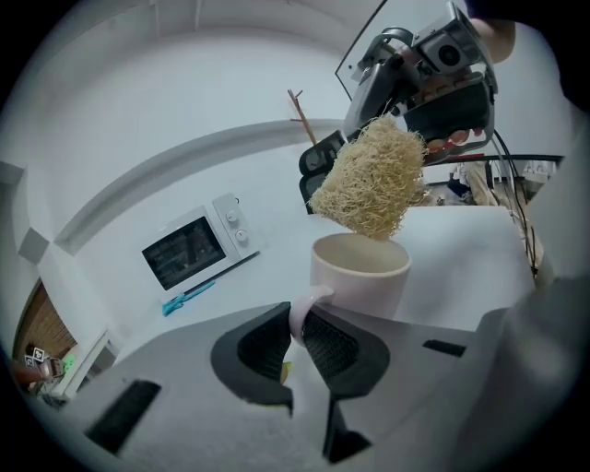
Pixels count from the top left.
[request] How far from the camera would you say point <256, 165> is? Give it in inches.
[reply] 36.7 in
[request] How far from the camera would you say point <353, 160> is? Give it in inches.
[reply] 2.9 in
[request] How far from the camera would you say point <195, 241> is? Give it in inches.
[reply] 16.3 in
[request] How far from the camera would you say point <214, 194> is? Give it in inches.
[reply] 32.5 in
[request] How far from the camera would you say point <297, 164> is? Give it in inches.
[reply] 42.1 in
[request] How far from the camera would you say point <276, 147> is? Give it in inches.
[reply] 38.6 in
